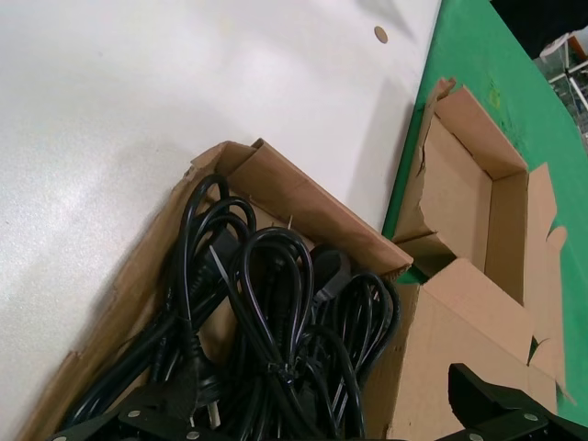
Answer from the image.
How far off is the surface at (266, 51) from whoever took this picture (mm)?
approximately 361 mm
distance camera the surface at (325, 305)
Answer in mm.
approximately 283 mm
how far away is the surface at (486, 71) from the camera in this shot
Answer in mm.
approximately 671 mm
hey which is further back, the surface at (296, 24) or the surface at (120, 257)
the surface at (296, 24)
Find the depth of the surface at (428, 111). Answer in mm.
approximately 442 mm
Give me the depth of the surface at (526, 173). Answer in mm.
approximately 527 mm
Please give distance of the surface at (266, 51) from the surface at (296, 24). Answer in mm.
approximately 69 mm
